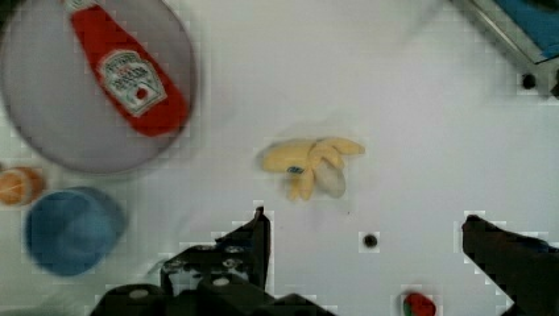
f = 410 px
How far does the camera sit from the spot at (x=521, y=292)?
5.2 inches
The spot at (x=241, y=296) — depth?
3.7 inches
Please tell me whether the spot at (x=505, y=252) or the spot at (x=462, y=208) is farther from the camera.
The spot at (x=462, y=208)
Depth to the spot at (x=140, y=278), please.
19.5 inches
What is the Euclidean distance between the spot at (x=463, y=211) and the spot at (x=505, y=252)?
15.7 inches
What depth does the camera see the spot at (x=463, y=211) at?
20.1 inches
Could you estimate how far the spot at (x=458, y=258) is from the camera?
19.9 inches
